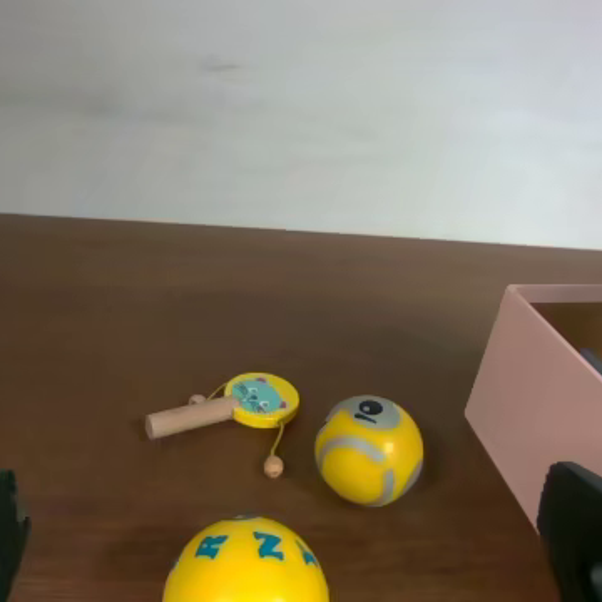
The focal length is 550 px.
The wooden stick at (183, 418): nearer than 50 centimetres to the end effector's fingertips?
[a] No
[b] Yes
b
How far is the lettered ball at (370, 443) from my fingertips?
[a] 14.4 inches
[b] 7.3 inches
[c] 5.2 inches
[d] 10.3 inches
b
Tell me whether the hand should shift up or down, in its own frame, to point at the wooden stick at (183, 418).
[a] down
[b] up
a
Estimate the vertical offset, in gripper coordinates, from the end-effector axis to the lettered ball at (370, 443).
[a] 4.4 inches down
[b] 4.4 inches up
a
